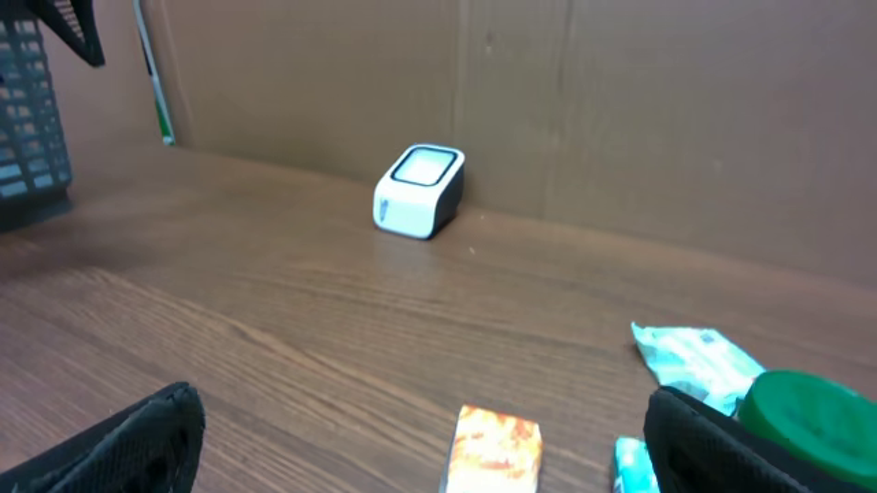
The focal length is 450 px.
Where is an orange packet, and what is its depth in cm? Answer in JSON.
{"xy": [495, 458], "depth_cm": 25.9}
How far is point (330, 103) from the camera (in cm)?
74.1
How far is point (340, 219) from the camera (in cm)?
61.8
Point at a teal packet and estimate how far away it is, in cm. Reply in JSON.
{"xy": [695, 362], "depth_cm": 33.8}
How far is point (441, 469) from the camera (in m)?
0.283
